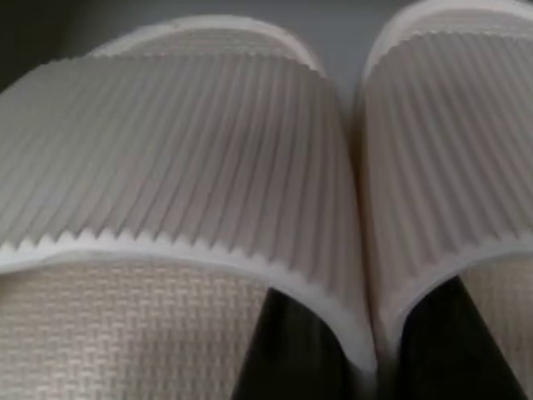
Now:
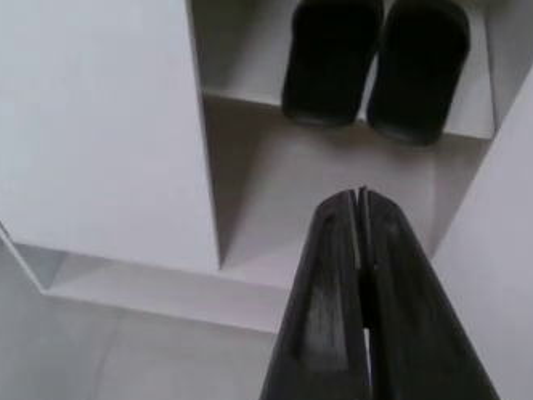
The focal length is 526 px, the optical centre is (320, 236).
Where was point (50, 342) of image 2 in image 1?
out of view
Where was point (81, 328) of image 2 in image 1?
out of view
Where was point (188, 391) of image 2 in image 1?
out of view
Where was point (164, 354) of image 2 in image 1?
out of view
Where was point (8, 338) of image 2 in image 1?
out of view
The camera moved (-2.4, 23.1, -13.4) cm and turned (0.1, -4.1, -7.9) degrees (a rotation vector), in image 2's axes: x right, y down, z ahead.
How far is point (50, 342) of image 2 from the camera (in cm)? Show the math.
Match in image 1: out of view, so can't triangulate
Depth ≈ 82.1 cm
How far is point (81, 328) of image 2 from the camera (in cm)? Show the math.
Match in image 1: out of view, so can't triangulate
Depth ≈ 83.5 cm
